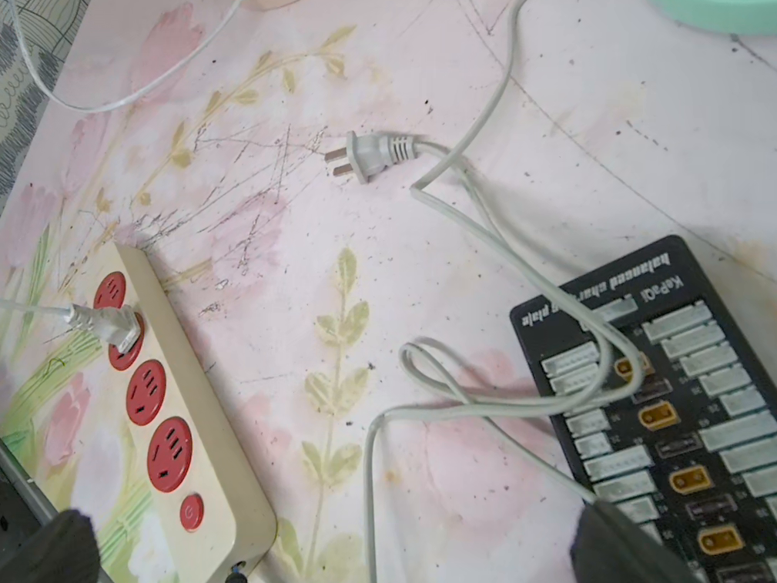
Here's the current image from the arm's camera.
Question: If the gripper was sweeping rightward in the camera view to line up with the power strip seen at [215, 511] and stopped now, which describes its error, stopped short or overshot?
Answer: overshot

Question: Would pushing the power strip toward the gripper mean moving it leftward in the camera's view?
Answer: no

Question: Which side border of the image, left or right, has less space between it and the black connector board seen at [698, 454]?
Answer: right

